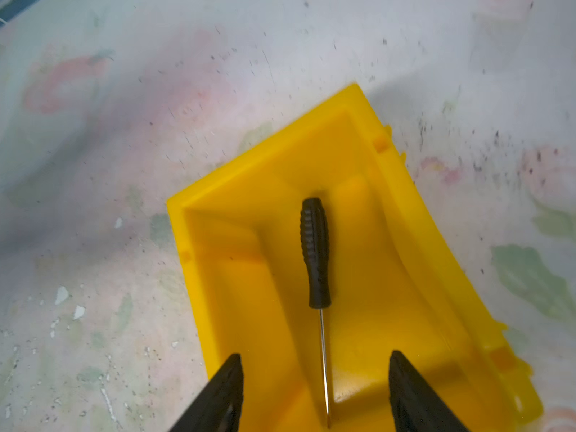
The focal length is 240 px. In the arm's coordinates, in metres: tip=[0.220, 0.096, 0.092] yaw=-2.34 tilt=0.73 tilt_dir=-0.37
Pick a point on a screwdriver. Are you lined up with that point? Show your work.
Screwdriver: pixel (312, 221)
Spot straight below the gripper: (345, 323)
Offset right in the picture ~ -0.015 m
Offset up in the picture ~ 0.062 m
Picture right, in the arm's axes = (cos(yaw), sin(yaw)) = (cos(-2.34), sin(-2.34)) = (-0.696, -0.718)
Picture up, in the arm's axes = (-sin(yaw), cos(yaw)) = (0.718, -0.696)
Move = offset right * picture right + offset up * picture up = -0.015 * (-0.696, -0.718) + 0.062 * (0.718, -0.696) = (0.055, -0.032) m
Target = tip + move = (0.220, 0.096) + (0.055, -0.032) = (0.275, 0.064) m
Length of the move = sqrt(0.055**2 + (-0.032)**2) = 0.064 m
Lined up (within 0.02 m)? 0.064 >= 0.02, so no
